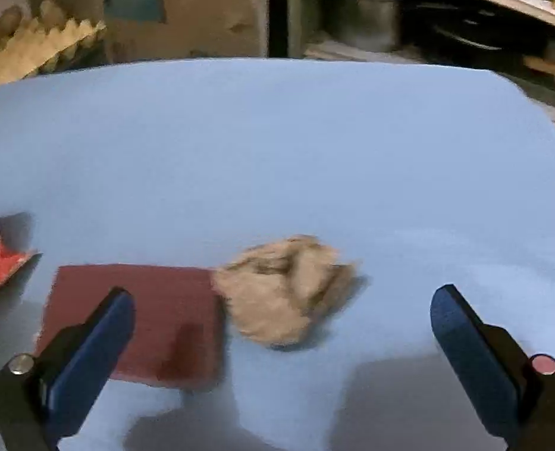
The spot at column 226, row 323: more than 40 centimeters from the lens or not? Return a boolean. false
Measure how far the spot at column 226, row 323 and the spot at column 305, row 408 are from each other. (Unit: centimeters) Roughly 5.1 centimeters.
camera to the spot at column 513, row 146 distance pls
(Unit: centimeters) Its depth is about 23.6 centimeters.
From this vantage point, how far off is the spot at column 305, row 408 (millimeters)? 135 millimeters, roughly.
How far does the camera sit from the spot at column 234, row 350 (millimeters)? Roughly 151 millimeters from the viewpoint.
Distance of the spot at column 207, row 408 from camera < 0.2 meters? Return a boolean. true
